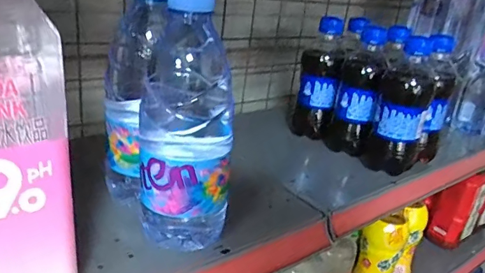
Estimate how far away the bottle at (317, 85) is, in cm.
60.1
